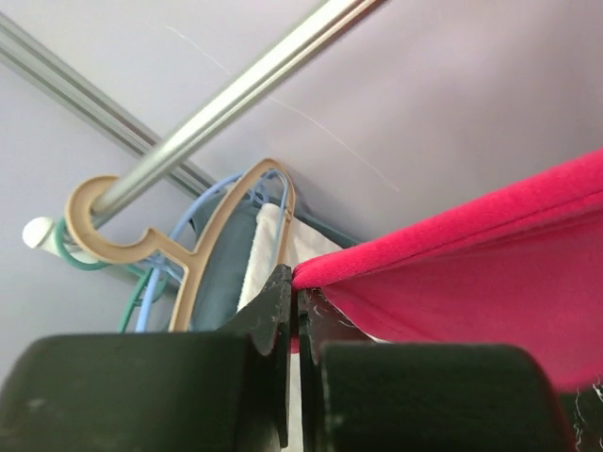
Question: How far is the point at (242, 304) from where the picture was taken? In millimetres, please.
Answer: It's 407 mm away.

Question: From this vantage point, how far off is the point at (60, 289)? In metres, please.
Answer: I'd estimate 0.361 m.

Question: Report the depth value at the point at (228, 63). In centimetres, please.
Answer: It's roughly 40.5 cm from the lens.

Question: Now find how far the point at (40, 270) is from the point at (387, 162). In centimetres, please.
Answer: Approximately 41.7 cm.

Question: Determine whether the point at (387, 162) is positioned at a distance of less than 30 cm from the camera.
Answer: No

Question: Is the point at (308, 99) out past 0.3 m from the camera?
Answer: Yes

